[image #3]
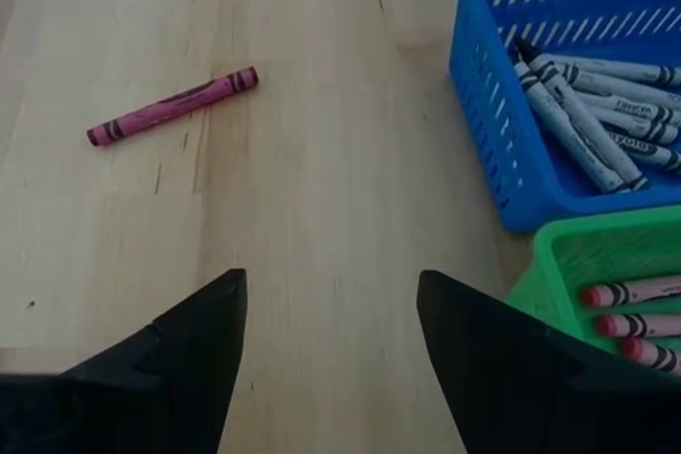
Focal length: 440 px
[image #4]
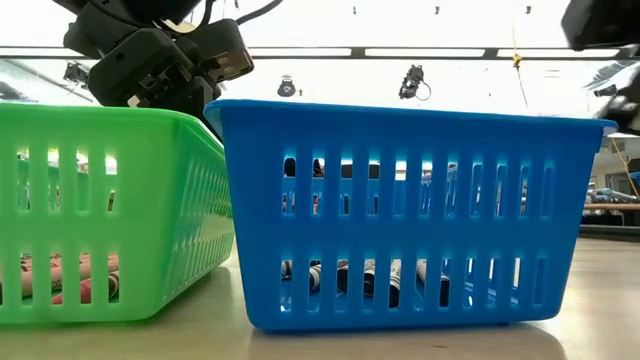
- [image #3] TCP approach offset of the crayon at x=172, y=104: 4.3 in.
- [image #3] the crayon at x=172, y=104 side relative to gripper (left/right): Left.
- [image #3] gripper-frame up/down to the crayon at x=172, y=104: Up: 1.4 in.
